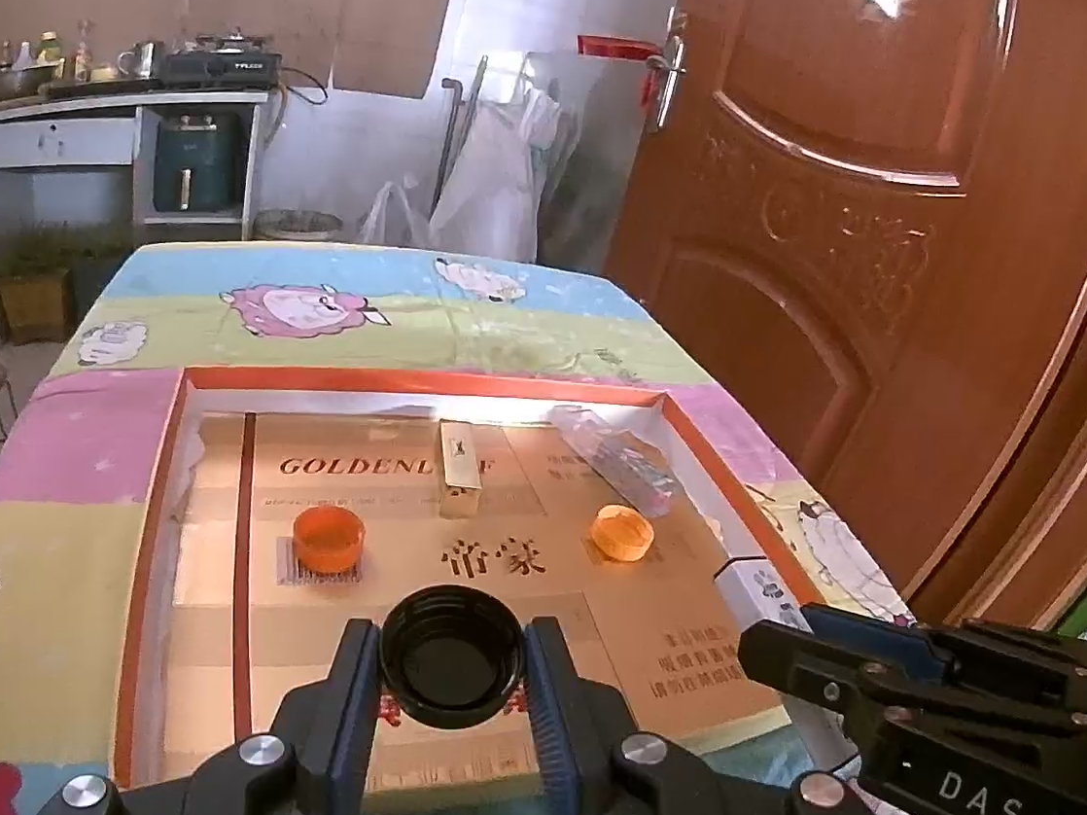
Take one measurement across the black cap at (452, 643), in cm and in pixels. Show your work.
Real span: about 3.1 cm
Opposite edges: (452, 584), (452, 729)
Span in pixels = 729 - 584 = 145 px
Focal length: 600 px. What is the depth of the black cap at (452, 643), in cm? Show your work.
Distance = focal length * real span / span in pixels = 600 * 3.1 / 145 = 12.8 cm
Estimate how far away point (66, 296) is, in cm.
144.0
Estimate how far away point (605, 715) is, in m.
0.09
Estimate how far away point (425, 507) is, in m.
0.29
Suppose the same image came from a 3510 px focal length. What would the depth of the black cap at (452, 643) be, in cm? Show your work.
Distance = focal length * real span / span in pixels = 3510 * 3.1 / 145 = 75.0 cm
